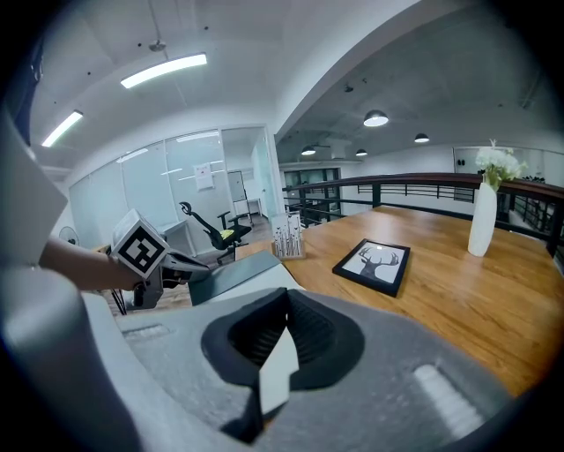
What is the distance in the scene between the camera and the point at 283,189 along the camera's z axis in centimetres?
300.4

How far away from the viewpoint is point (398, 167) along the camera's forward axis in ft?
13.705

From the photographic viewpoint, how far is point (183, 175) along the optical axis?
2126mm

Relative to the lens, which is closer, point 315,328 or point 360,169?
point 315,328

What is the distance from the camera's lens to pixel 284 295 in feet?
0.312

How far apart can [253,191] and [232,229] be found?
2433 millimetres

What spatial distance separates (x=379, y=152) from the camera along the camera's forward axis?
4610mm

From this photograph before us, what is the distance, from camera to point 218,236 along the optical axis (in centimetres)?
177.1

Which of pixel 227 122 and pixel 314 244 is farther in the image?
pixel 227 122

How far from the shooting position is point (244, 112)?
2.199 m

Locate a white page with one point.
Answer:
(275,372)

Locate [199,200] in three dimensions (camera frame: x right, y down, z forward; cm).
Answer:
(-164.3, -43.0, 232.6)

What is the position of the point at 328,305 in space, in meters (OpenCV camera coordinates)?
(0.029, 0.053, 0.076)

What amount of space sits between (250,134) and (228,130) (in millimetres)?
546

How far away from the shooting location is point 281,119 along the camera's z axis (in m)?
2.153

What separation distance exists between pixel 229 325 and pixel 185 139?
318.2cm

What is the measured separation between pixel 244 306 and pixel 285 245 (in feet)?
1.118
